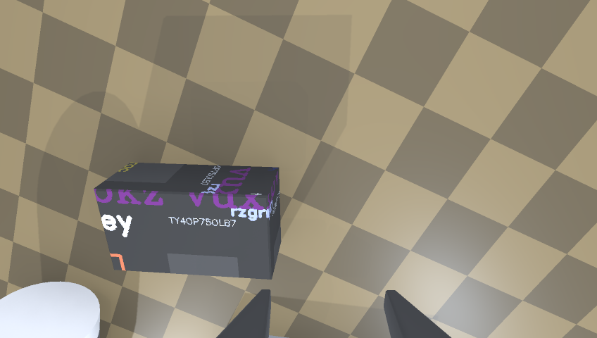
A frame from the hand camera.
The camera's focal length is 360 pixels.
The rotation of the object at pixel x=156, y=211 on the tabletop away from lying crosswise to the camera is 0 degrees.
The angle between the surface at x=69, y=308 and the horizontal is 90 degrees.
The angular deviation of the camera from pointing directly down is 24 degrees.
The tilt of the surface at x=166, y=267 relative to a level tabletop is 0 degrees.
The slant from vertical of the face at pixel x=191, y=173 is 0 degrees.
